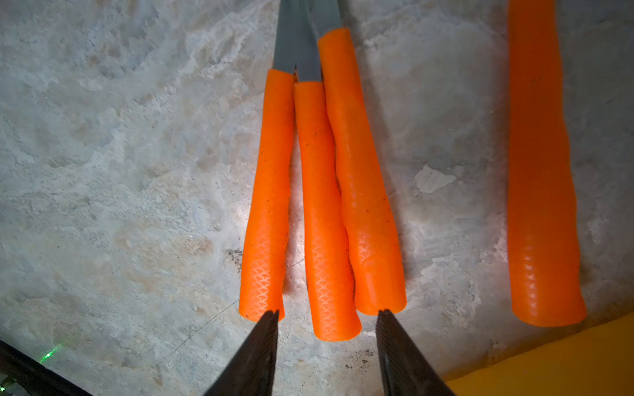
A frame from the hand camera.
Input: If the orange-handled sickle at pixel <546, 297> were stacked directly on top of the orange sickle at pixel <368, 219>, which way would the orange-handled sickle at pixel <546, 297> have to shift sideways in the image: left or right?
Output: left
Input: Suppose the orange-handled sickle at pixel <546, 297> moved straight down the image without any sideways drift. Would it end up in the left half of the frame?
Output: no
